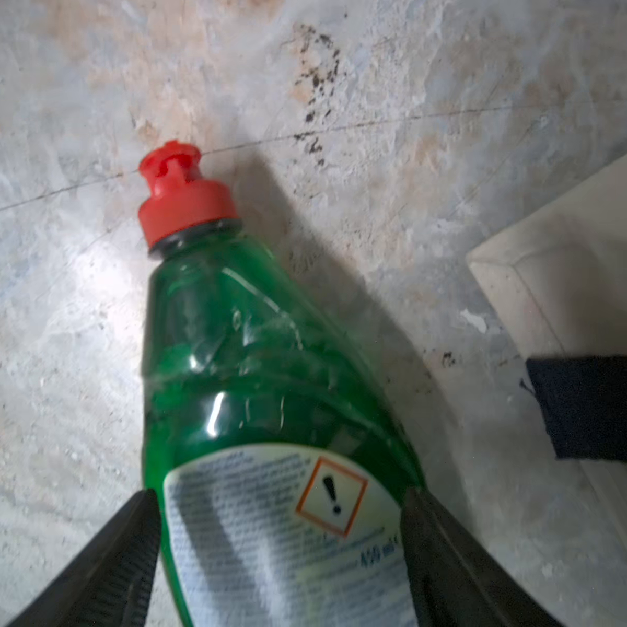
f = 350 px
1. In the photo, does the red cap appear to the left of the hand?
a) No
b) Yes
b
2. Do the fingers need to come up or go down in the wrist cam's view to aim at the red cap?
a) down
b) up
b
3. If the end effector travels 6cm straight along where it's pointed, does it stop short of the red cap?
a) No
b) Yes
a
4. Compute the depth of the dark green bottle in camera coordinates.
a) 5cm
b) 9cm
b
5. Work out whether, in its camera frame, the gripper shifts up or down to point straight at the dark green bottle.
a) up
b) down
a
